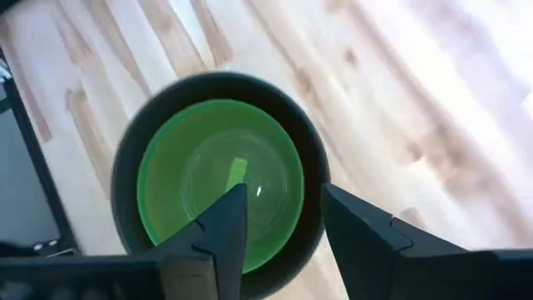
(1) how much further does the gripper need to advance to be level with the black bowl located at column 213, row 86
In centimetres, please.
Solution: Roughly 9.5 centimeters.
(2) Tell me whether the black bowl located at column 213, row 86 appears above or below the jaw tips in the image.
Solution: Above.
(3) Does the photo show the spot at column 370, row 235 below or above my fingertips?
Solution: Below.
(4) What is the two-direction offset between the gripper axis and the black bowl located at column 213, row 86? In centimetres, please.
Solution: 4.6 centimeters to the left; 3.0 centimeters up.
